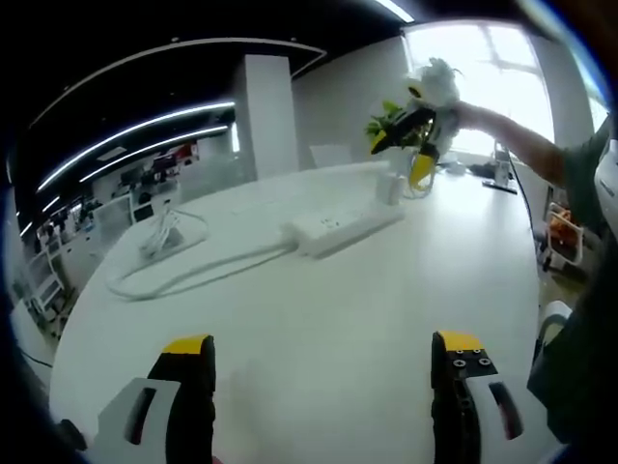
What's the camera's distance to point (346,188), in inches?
Roughly 22.5 inches from the viewpoint.

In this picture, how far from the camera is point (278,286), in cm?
Around 20.4 centimetres.

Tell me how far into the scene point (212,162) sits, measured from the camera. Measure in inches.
About 42.2 inches.

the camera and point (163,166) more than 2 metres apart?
yep

